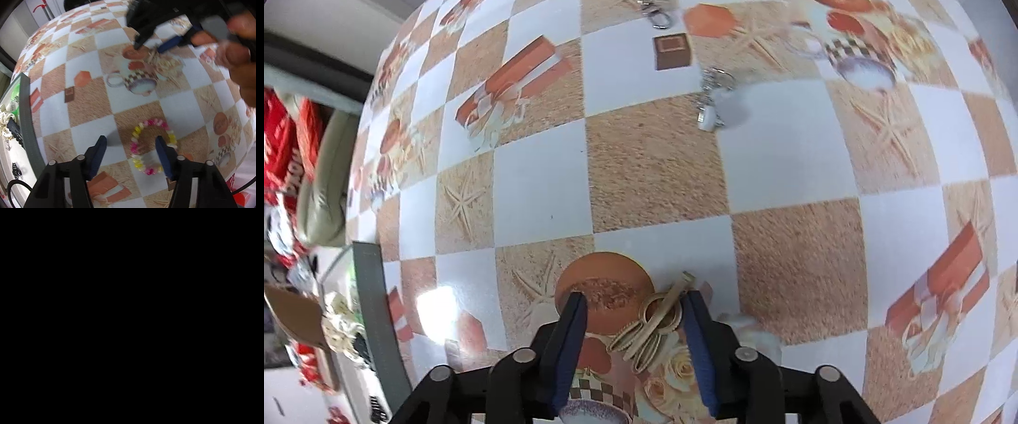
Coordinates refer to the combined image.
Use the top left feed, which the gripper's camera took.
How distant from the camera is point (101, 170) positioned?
113 millimetres

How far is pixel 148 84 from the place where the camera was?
14.9 centimetres

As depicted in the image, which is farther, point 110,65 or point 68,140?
point 110,65

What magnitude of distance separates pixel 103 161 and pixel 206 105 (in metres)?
0.187

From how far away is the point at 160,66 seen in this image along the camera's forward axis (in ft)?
0.525

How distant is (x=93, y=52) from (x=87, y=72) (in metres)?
0.046

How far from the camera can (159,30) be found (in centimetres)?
19.6

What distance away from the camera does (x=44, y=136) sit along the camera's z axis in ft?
0.405

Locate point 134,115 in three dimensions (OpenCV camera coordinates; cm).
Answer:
(0.8, 1.5, 13.5)

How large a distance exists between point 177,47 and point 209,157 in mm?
220

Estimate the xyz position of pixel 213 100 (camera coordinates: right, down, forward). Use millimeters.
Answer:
(159, -9, 143)

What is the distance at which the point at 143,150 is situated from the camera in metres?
0.122

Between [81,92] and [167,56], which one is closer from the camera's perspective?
[81,92]

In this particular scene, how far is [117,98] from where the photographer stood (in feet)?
0.465

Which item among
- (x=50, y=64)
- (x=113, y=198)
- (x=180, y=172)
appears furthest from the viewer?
(x=50, y=64)

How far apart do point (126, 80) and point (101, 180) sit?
0.480ft

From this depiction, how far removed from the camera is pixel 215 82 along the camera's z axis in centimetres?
15.6
